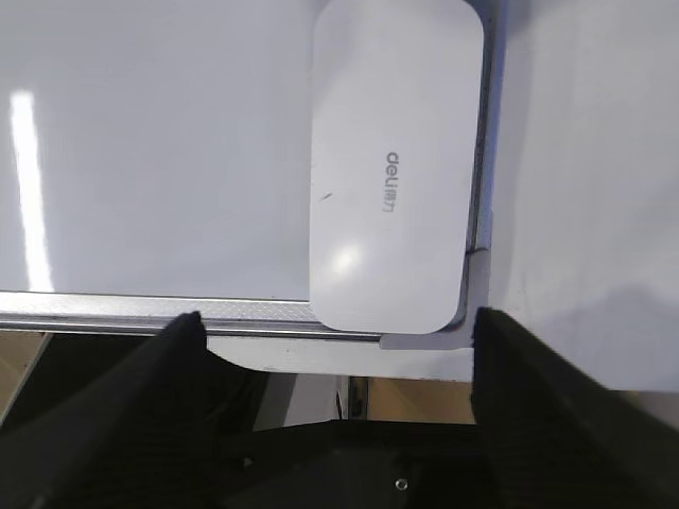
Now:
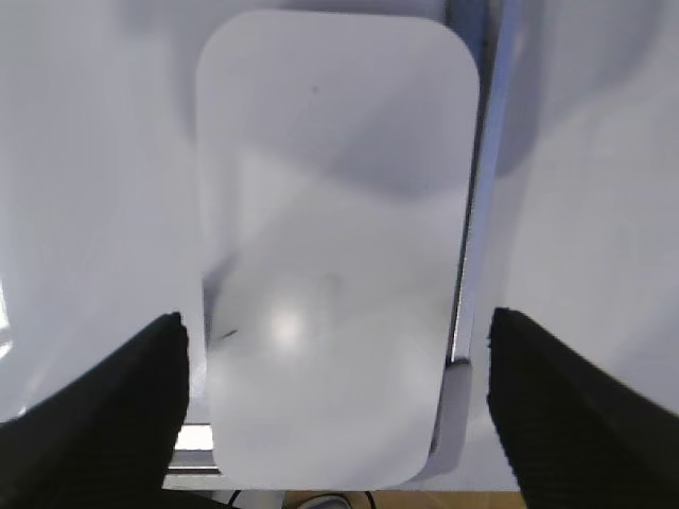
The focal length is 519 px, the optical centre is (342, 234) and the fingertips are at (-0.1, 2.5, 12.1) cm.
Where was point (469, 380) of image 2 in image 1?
[488, 262]
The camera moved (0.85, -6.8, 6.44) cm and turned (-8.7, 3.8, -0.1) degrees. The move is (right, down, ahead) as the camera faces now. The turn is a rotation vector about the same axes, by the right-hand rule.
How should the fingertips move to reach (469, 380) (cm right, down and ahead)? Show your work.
In image 1: (488, 262)
Lens distortion: small
With the camera's turn undone = (488, 262) rotated by (8.7, -3.8, 0.1) degrees = (452, 183)
Disparity in y = 183 − 380 = -197 px
Pixels from centre = 183 − 234 = -51 px
Depth = (focal length × move down − pixels from centre × move ahead) / disparity = (519 × (-6.8) − (-51) × 6.44) / (-197) = (-3529.2 − (-328.44)) / (-197) = -3200.76 / (-197) = 16.2 cm
Right of the camera = (x − centre x) × depth / focal length = (469 − 342) × 16.2 / 519 = 4.0 cm
Down from the camera = (y − centre y) × depth / focal length = (380 − 234) × 16.2 / 519 = 4.6 cm
Offset = (right, down, depth) − fingertips = (4.0, 4.6, 16.2) − (-0.1, 2.5, 12.1) = (4.1, 2.1, 4.1) cm
Between the fingers? no
